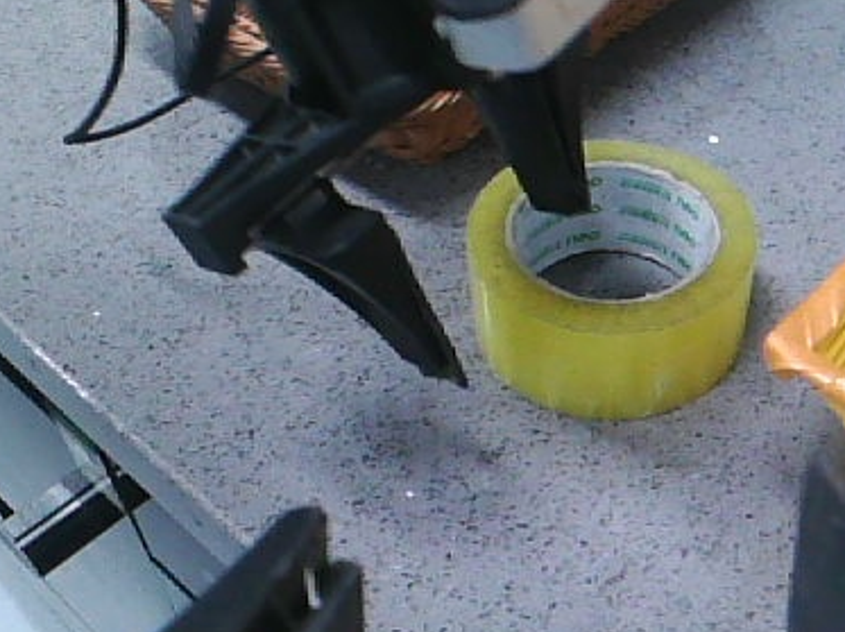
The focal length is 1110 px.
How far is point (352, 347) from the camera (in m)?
0.444
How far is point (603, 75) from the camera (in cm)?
57.9
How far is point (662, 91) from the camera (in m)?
0.568
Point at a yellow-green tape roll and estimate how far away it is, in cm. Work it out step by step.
Pixel: (587, 356)
Edges: (472, 279), (750, 279)
Size in pixels = 750 - 472 = 278 px
True size: about 10.1 cm
Distance = focal length * true size / size in pixels = 1110 * 10.1 / 278 = 40.3 cm
